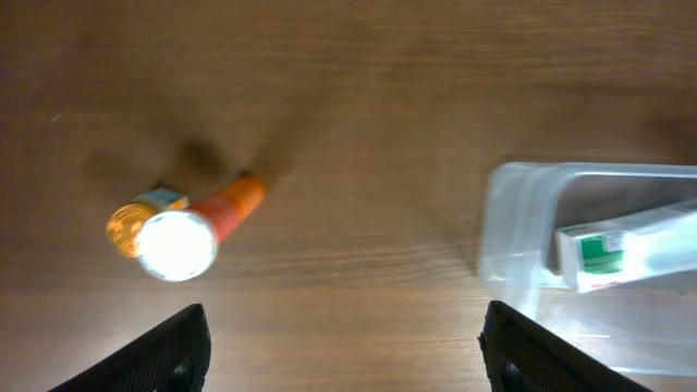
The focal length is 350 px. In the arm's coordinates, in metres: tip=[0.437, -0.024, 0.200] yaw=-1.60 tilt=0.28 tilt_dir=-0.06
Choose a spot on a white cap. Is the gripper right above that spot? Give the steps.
White cap: at (178, 244)
Going straight down, the gripper lands at: (346, 194)
Gap right in the image ≈ -0.081 m
Gap up in the image ≈ -0.002 m
Image right, in the arm's axes = (cos(yaw), sin(yaw)) = (cos(-1.60), sin(-1.60)) = (-0.029, -1.000)
Image up, in the arm's axes = (-sin(yaw), cos(yaw)) = (1.000, -0.029)
Move = gap right × image right + gap up × image up = -0.081 × (-0.029, -1.000) + (-0.002) × (1.000, -0.029) = (0.000, 0.081) m
Goal = tip + move = (0.437, -0.024) + (0.000, 0.081) = (0.437, 0.057) m
Distance to move = √(0.000² + 0.081²) = 0.081 m
Lined up (within 0.02 m)? 0.081 ≥ 0.02, so no
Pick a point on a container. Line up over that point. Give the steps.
Container: at (627, 322)
Going straight down, the gripper lands at: (346, 194)
Gap right in the image ≈ 0.266 m
Gap up in the image ≈ -0.119 m
Image right, in the arm's axes = (cos(yaw), sin(yaw)) = (cos(-1.60), sin(-1.60)) = (-0.029, -1.000)
Image up, in the arm's axes = (-sin(yaw), cos(yaw)) = (1.000, -0.029)
Move = gap right × image right + gap up × image up = 0.266 × (-0.029, -1.000) + (-0.119) × (1.000, -0.029) = (-0.127, -0.263) m
Goal = tip + move = (0.437, -0.024) + (-0.127, -0.263) = (0.310, -0.287) m
Distance to move = √((-0.127)² + (-0.263)²) = 0.292 m
Lined up already (within 0.02 m)? 0.292 ≥ 0.02, so no
